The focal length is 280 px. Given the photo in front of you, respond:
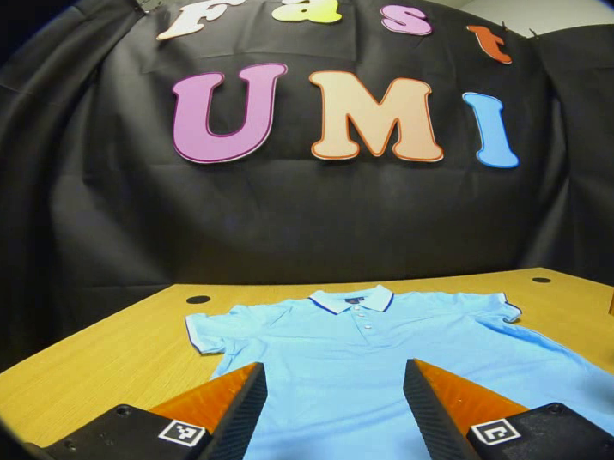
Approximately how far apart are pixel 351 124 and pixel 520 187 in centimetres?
53.2

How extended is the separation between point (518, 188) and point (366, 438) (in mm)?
813

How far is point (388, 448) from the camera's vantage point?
122 mm

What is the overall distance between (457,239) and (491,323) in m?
0.392

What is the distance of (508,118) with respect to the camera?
0.620 m

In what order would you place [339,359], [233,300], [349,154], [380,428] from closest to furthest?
[380,428]
[339,359]
[233,300]
[349,154]

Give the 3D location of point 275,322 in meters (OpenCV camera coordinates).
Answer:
(-0.053, 0.164, 0.410)

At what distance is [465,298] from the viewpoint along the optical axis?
41.9 centimetres

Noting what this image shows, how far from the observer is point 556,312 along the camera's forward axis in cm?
27.6

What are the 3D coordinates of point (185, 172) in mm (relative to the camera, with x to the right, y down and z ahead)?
(-312, -170, 646)

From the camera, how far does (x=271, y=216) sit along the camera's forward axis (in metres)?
0.646

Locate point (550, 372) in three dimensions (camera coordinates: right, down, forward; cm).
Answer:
(23.0, 15.2, 14.8)

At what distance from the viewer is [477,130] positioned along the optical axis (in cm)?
62.9

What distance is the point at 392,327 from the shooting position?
357 millimetres

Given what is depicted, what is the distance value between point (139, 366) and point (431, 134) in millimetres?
799

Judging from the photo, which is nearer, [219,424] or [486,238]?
[219,424]

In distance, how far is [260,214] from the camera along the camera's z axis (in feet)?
2.121

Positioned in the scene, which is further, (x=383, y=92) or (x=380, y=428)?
(x=383, y=92)

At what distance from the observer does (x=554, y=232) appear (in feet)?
1.877

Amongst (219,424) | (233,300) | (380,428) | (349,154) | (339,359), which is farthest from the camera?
(349,154)

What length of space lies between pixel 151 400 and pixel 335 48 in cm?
93.5

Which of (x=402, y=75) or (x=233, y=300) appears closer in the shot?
(x=233, y=300)

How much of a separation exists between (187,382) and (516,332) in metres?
0.390
